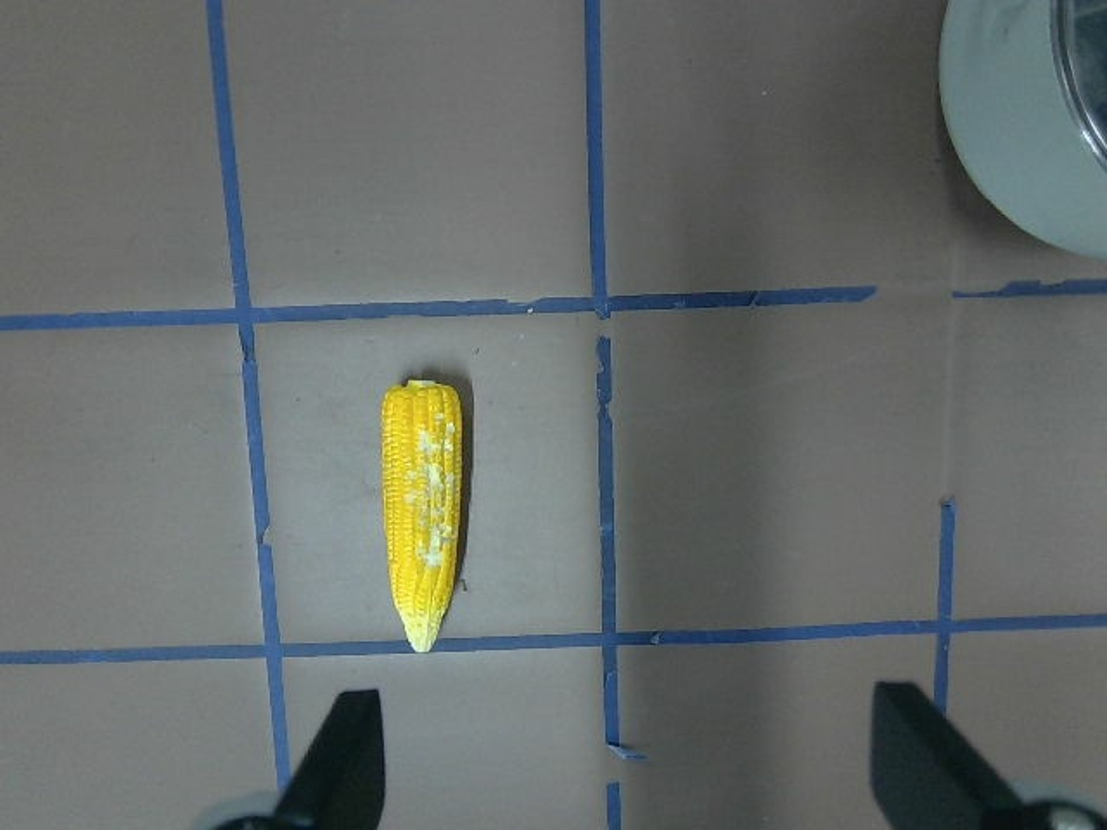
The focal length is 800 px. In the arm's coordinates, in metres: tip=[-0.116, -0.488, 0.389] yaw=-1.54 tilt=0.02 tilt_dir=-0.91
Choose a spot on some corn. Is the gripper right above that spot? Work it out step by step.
Corn: at (421, 414)
Where the gripper would land: (572, 444)
Error right in the image ≈ -0.095 m
Error up in the image ≈ 0.027 m
Image right, in the arm's axes = (cos(yaw), sin(yaw)) = (cos(-1.54), sin(-1.54)) = (0.031, -1.000)
Image up, in the arm's axes = (-sin(yaw), cos(yaw)) = (1.000, 0.031)
Move = error right * image right + error up * image up = -0.095 * (0.031, -1.000) + 0.027 * (1.000, 0.031) = (0.024, 0.096) m
Target = tip + move = (-0.116, -0.488) + (0.024, 0.096) = (-0.092, -0.392) m
Length of the move = sqrt(0.024^2 + 0.096^2) = 0.099 m
Lined up (within 0.02 m)? 0.099 >= 0.02, so no
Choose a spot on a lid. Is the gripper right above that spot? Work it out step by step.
Lid: at (1069, 52)
Where the gripper would land: (572, 444)
Error right in the image ≈ 0.237 m
Error up in the image ≈ 0.204 m
Image right, in the arm's axes = (cos(yaw), sin(yaw)) = (cos(-1.54), sin(-1.54)) = (0.031, -1.000)
Image up, in the arm's axes = (-sin(yaw), cos(yaw)) = (1.000, 0.031)
Move = error right * image right + error up * image up = 0.237 * (0.031, -1.000) + 0.204 * (1.000, 0.031) = (0.211, -0.231) m
Target = tip + move = (-0.116, -0.488) + (0.211, -0.231) = (0.095, -0.719) m
Length of the move = sqrt(0.211^2 + (-0.231)^2) = 0.313 m
Lined up (within 0.02 m)? 0.313 >= 0.02, so no
